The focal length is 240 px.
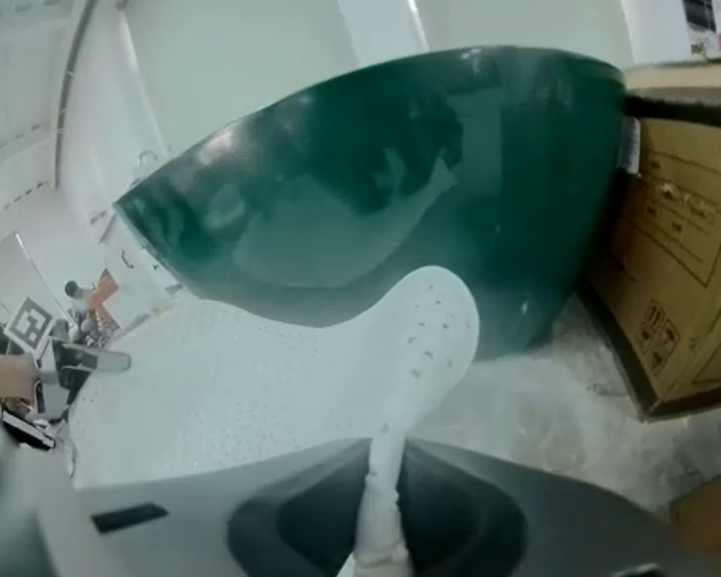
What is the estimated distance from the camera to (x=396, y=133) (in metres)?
0.236

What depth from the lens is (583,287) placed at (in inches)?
19.87

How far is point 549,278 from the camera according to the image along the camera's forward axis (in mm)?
322

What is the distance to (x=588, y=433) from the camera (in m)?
0.271

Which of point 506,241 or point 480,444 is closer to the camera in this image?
point 506,241

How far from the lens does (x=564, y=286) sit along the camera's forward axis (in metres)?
0.336

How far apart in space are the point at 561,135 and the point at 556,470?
483mm

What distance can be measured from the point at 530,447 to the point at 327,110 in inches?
22.54

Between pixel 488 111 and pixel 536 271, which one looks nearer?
pixel 488 111

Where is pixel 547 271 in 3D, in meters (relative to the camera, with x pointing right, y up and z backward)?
(0.288, 0.034, -0.314)

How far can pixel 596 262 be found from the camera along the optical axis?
1.425 ft

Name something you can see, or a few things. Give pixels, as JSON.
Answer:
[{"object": "mat", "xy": [265, 378]}]

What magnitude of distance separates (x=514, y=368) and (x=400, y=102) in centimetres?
52.0

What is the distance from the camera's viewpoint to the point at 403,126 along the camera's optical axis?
0.229 metres

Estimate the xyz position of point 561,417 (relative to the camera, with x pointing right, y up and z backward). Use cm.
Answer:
(37.4, -23.1, -31.9)

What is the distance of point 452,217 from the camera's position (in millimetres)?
287

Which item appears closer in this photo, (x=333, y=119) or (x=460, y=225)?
(x=333, y=119)

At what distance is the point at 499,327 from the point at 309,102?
1.468 ft
